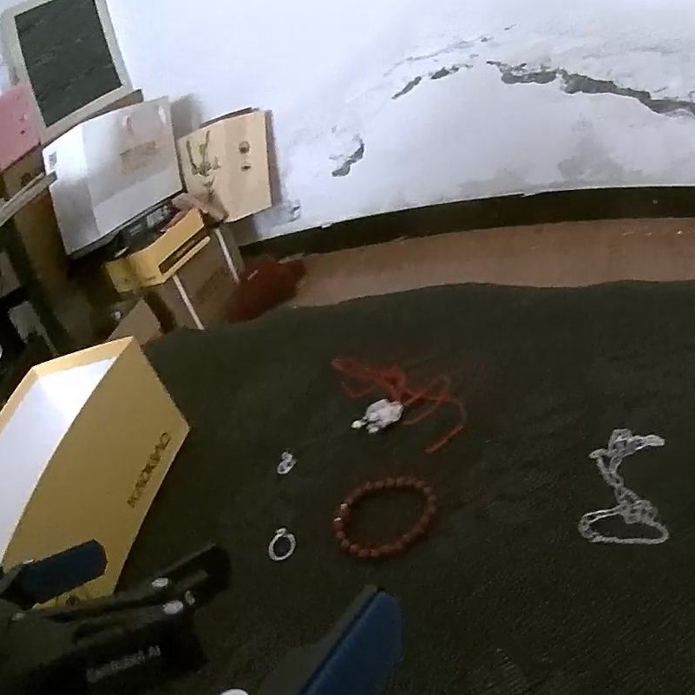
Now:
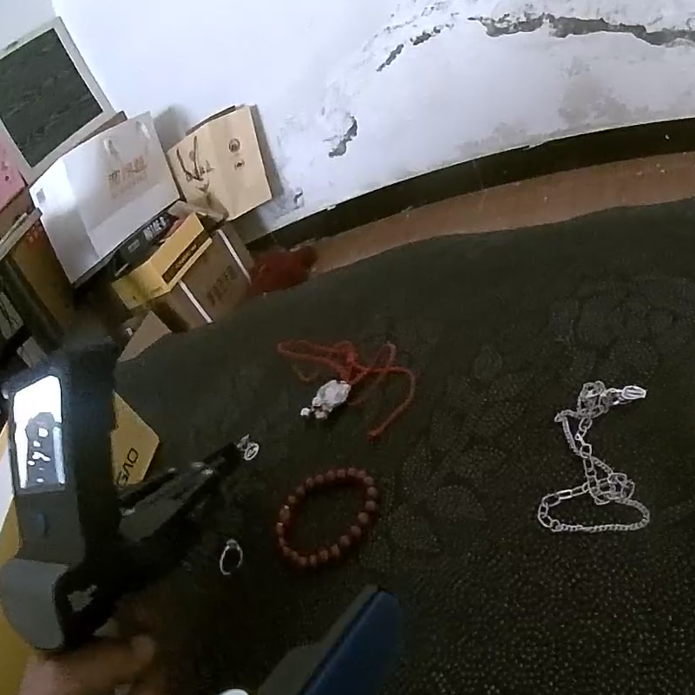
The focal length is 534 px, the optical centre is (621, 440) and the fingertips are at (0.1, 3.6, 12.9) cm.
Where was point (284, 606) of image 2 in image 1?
[344, 590]
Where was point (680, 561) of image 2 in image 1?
[693, 568]
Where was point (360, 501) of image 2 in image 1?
[421, 506]
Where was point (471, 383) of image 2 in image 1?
[519, 419]
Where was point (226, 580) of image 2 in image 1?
[277, 564]
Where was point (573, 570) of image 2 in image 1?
[609, 570]
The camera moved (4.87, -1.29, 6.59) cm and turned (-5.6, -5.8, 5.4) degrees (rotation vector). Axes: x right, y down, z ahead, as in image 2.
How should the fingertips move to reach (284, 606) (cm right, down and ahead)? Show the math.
Same point in image 1: (344, 590)
Lens distortion: too large to triangulate
Depth by eye: about 22.5 cm
Right of the camera: about -17.4 cm
Down from the camera: about 8.5 cm
Offset = (right, down, depth) - fingertips = (-17.4, 8.5, 22.5) - (0.1, 3.6, 12.9) = (-17.5, 4.9, 9.6) cm
Would closing now pinch that exact spot? no
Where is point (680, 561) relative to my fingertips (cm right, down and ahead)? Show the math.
Same point in image 1: (693, 568)
Lens distortion: small
Corrected for the turn = (693, 568) rotated by (5.6, 5.8, -5.4) degrees = (757, 506)
Shift in x = 757 - 680 = 77 px
Pixels from centre = 757 - 621 = 136 px
Depth = (focal length * move right - pixels from centre * move ahead) / shift = (534 * 4.87 - 136 * 6.59) / 77 = (2600.58 - 896.24) / 77 = 1704.34 / 77 = 22.1 cm
Right of the camera = (x - centre x) * depth / focal length = (680 - 621) * 22.1 / 534 = 2.4 cm
Down from the camera = (y - centre y) * depth / focal length = (561 - 440) * 22.1 / 534 = 5.0 cm
Offset = (right, down, depth) - fingertips = (2.4, 5.0, 22.1) - (0.1, 3.6, 12.9) = (2.3, 1.4, 9.2) cm
Would closing now pinch that exact spot? no
